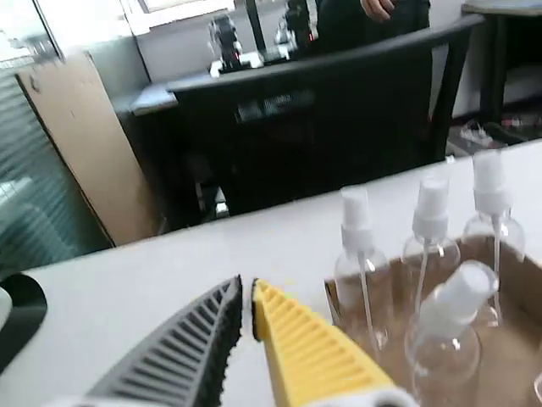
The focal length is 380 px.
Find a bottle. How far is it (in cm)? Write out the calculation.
Location: (362, 267)
Opposite edges: (334, 275), (389, 272)
Apparent size = √((389 - 334)² + (275 - 272)²) = 55 px
Real size ≈ 4.0 cm
Distance from the camera = focal length × real size / apparent size = 380 × 4.0 / 55 = 27.6 cm
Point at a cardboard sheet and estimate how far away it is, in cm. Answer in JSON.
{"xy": [66, 93], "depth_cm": 104.5}
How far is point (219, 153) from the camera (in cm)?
73.2
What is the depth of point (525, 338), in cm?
28.9
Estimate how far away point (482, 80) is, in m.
2.122
